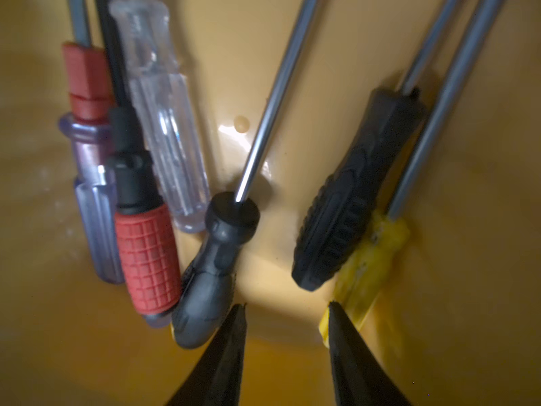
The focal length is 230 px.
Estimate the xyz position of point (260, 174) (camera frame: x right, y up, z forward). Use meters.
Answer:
(-0.004, 0.012, 0.103)

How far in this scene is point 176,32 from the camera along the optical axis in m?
0.079

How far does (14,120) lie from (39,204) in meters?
0.032

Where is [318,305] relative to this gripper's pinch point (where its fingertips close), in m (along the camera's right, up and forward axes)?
(0.022, -0.006, 0.032)

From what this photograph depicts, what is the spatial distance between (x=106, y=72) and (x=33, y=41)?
2.5 centimetres

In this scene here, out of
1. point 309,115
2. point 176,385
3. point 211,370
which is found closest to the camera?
point 211,370

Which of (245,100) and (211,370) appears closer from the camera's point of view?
(211,370)

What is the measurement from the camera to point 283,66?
0.072 metres

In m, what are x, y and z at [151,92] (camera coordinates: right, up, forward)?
(-0.040, 0.035, 0.078)

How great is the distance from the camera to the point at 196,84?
0.086m

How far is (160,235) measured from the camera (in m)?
0.092

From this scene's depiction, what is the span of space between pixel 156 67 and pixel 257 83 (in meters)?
0.034

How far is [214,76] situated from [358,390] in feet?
0.338

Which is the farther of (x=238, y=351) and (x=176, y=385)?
(x=176, y=385)

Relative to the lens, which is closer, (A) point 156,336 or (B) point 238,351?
(B) point 238,351

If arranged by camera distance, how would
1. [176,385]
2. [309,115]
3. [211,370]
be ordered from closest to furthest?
[211,370]
[309,115]
[176,385]

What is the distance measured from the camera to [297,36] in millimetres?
68

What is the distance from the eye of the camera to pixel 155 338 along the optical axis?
0.123m

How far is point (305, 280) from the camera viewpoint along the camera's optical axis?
0.097m

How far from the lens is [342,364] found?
7.6 centimetres

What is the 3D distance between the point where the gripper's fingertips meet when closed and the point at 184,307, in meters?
0.043

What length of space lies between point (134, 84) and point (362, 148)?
0.257 feet

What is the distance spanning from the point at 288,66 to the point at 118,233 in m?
0.083

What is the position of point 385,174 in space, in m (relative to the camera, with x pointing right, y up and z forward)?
(0.039, 0.009, 0.076)

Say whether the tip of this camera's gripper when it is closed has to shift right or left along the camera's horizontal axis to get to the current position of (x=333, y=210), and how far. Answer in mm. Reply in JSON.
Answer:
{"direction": "right", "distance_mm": 18}

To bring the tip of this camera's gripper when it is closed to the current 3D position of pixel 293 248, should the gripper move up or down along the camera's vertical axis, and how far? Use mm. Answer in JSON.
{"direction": "up", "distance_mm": 27}

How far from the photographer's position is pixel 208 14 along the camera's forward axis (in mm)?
75
